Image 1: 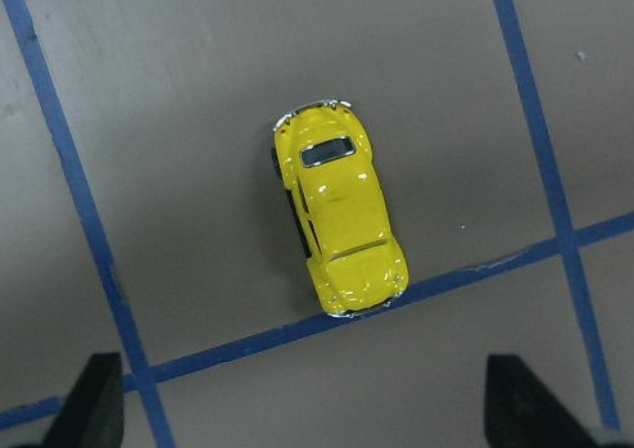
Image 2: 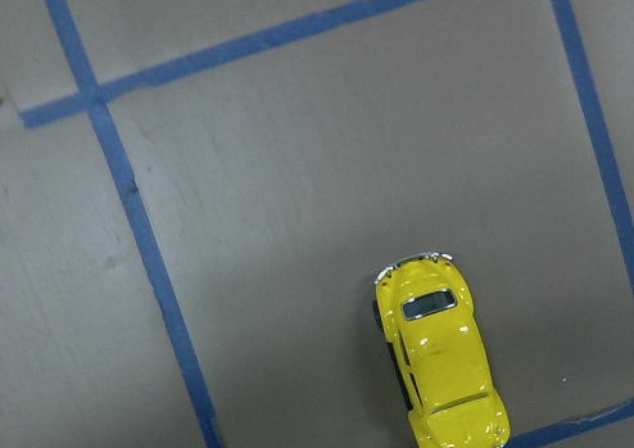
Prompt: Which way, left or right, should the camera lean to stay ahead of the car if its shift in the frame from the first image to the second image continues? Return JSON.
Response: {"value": "right"}

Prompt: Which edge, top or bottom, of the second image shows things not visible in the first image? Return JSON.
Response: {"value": "top"}

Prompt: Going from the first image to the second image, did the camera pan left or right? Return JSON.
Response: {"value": "left"}

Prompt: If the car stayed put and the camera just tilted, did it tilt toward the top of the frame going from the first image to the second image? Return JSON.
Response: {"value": "yes"}

